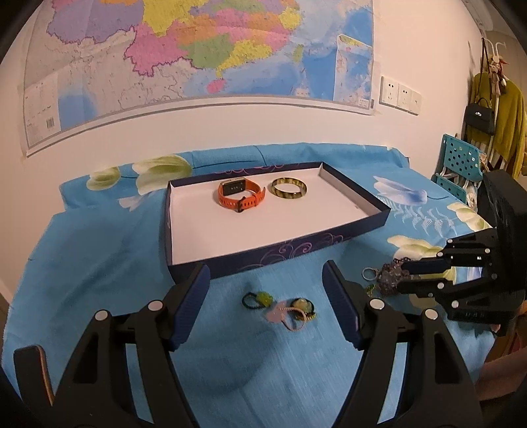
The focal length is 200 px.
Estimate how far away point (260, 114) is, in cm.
38.9
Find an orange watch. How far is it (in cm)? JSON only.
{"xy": [233, 186], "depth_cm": 31.8}
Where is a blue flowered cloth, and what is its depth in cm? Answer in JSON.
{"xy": [246, 372], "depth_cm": 11.6}
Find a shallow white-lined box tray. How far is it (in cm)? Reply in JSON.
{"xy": [335, 211], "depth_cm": 30.0}
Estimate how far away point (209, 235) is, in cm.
24.3
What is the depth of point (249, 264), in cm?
19.7
